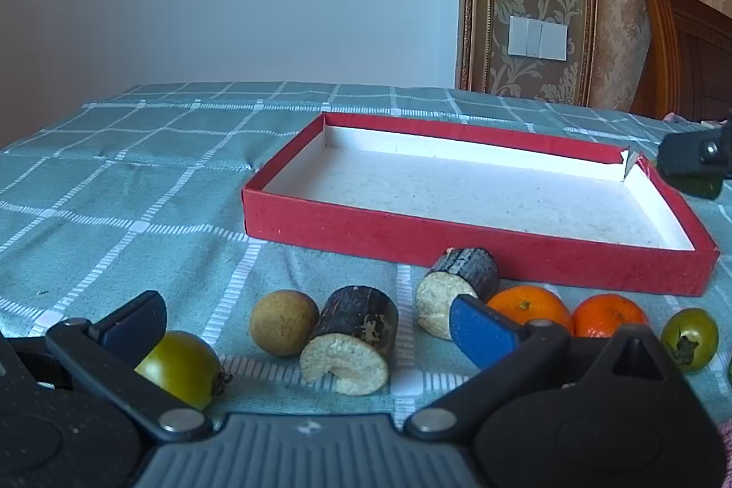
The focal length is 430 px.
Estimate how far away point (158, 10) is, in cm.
83.2
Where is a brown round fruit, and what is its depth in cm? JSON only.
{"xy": [284, 317], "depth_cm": 17.2}
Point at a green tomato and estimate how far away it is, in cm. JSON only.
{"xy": [181, 364], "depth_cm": 14.3}
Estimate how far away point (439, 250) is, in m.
0.228
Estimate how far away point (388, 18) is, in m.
0.864
